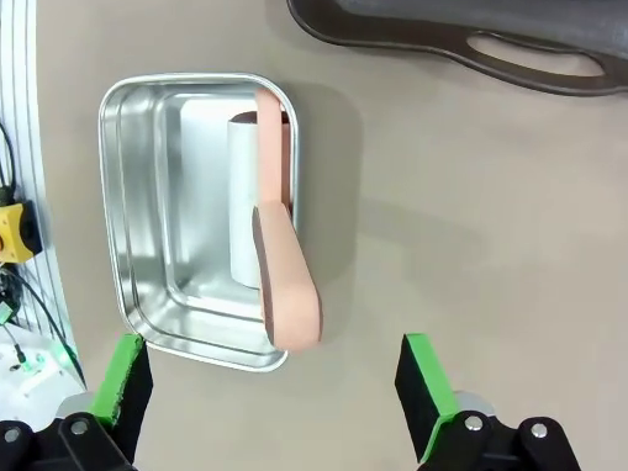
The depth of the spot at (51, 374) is 61 centimetres.
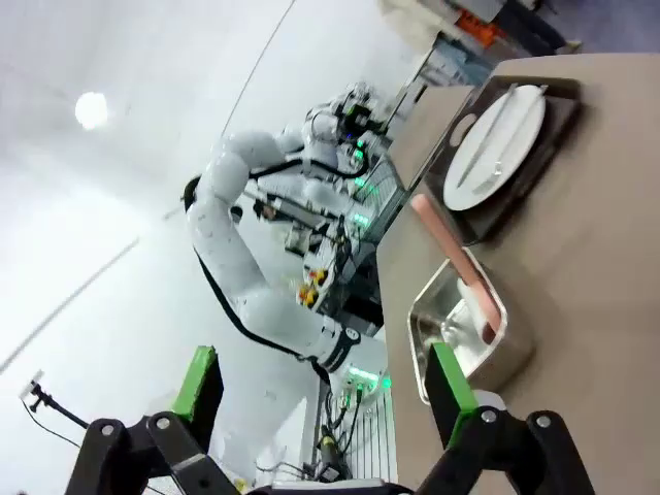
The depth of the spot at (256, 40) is 350 centimetres.
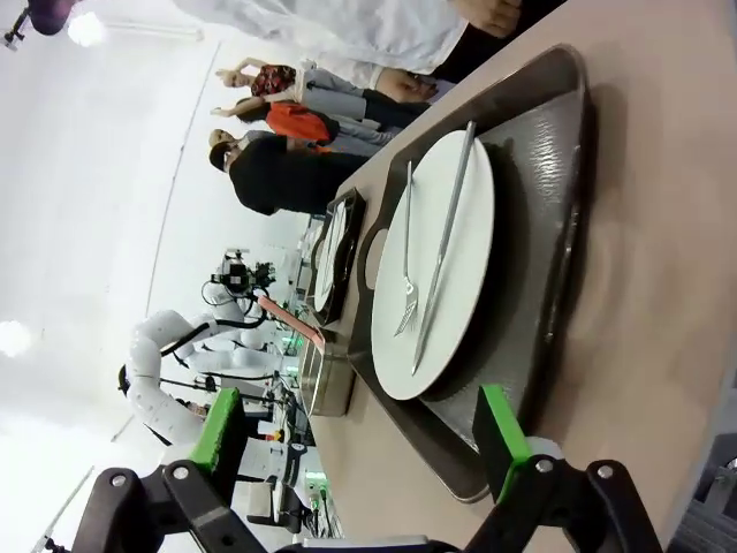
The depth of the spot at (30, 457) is 279 centimetres.
